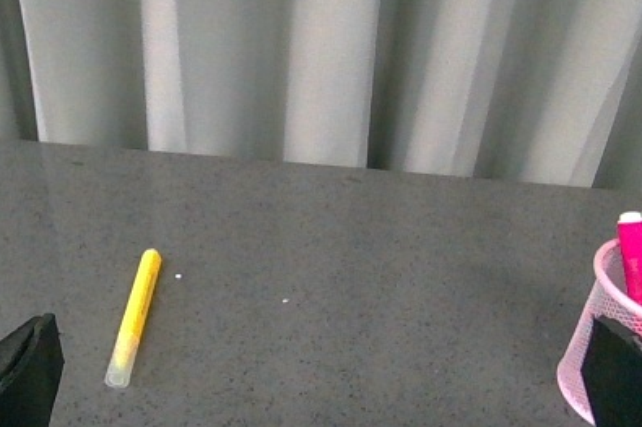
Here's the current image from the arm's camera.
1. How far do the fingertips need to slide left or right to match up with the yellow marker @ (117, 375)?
Should be 98 millimetres left.
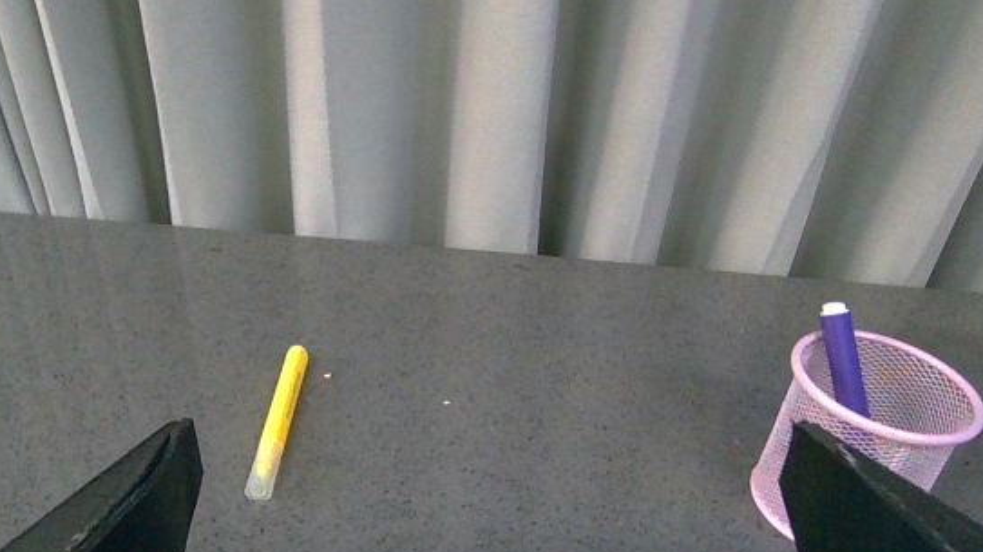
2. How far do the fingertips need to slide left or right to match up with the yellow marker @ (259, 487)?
Should be 99 millimetres left.
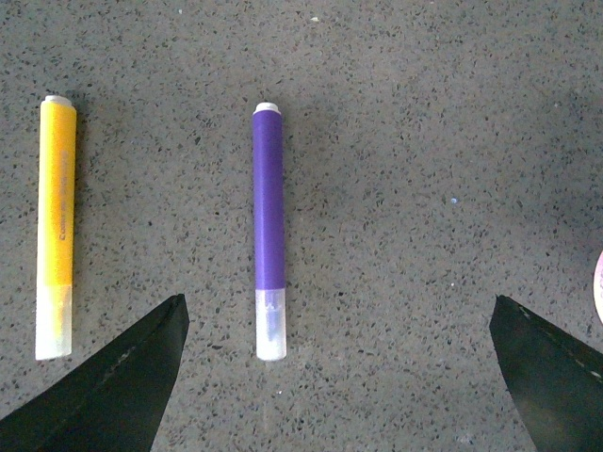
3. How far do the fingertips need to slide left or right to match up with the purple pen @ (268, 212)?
Should be 25 millimetres left.
